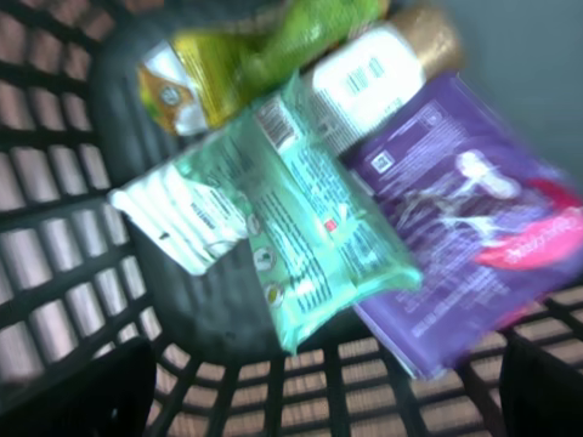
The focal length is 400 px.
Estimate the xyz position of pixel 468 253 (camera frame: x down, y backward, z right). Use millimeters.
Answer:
(17, -183, 85)

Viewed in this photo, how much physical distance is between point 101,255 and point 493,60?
267 millimetres

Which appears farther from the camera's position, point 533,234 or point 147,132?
point 147,132

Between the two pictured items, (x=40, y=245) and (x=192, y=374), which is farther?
(x=192, y=374)

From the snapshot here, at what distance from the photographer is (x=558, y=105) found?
24.6cm

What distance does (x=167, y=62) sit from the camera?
0.686ft

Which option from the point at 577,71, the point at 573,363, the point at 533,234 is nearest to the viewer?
the point at 533,234

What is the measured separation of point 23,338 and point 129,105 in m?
0.15

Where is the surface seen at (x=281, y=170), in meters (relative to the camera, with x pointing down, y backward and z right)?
(-0.023, -0.188, -0.004)

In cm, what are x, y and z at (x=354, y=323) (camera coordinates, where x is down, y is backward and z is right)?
(7.3, -27.1, 4.4)

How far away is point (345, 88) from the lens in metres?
0.21

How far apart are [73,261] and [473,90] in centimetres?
25.5

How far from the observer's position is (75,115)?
9.32 inches

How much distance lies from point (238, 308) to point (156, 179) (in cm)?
10.7

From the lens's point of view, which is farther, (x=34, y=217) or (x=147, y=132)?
(x=147, y=132)

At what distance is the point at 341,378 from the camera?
0.23 metres

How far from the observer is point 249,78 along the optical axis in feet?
0.65

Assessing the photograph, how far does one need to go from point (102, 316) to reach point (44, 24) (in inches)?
5.93

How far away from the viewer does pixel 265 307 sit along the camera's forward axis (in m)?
0.28

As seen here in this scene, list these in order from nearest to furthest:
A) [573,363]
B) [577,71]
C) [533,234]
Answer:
[533,234]
[573,363]
[577,71]

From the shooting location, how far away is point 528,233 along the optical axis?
172mm

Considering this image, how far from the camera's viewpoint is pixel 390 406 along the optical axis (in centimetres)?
20.1

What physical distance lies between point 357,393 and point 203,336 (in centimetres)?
12.1
